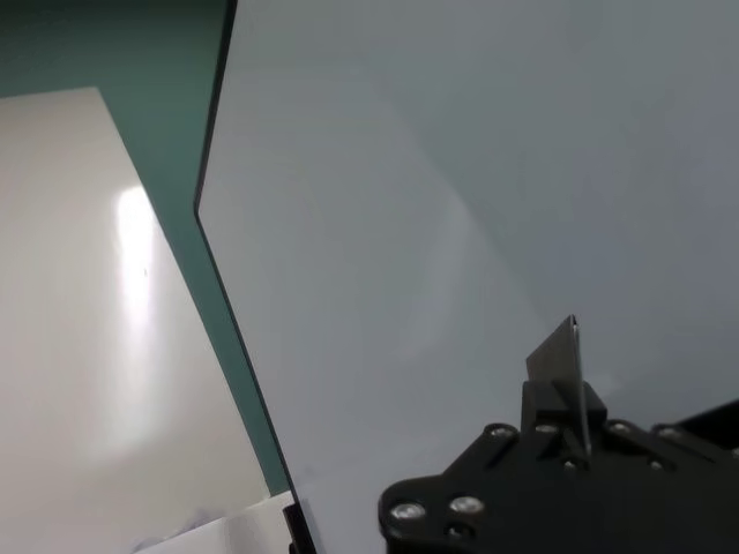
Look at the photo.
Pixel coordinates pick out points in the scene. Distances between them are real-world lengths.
The direct distance between the spot at (196,313) and the spot at (346,68) works out to 103.8cm.
Of the two, the spot at (346,68) and the spot at (196,313), the one nearest the camera is the spot at (346,68).
Between the spot at (492,51) and the spot at (36,469), the more distant from the lens is the spot at (36,469).
